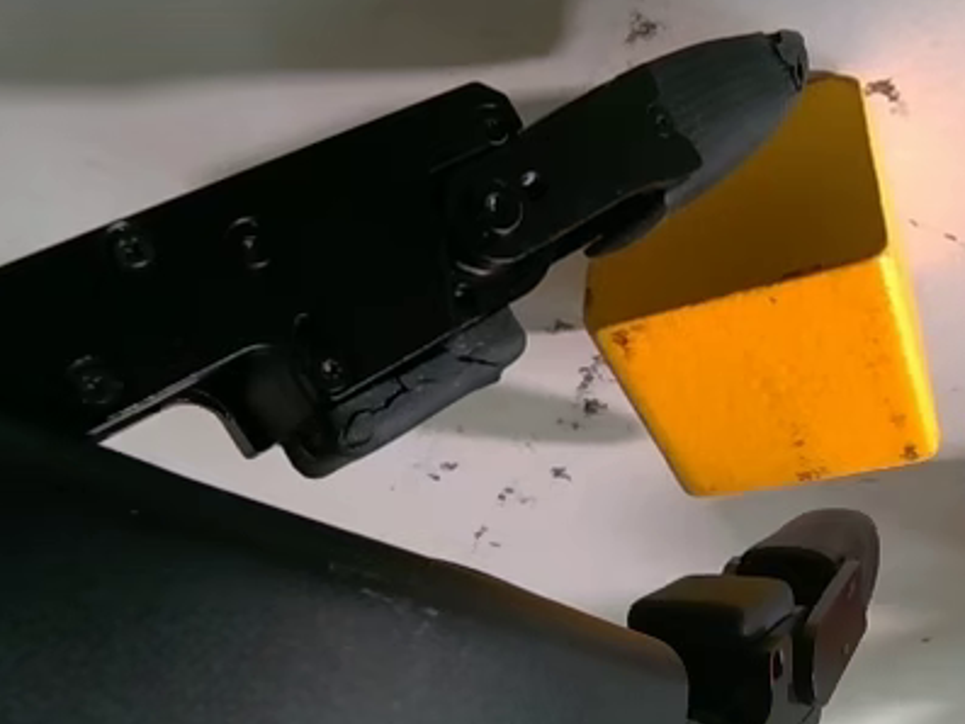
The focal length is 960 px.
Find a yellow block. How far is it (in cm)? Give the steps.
Pixel: (752, 329)
Edge pixels: (597, 337), (899, 262)
Size in the image = √((899 − 597)² + (337 − 262)²) = 311 px
True size ≈ 4.5 cm
Depth = focal length × true size / size in the image = 960 × 4.5 / 311 = 13.9 cm
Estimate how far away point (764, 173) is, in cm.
14.8
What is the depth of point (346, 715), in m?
0.065
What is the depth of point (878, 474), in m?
0.242
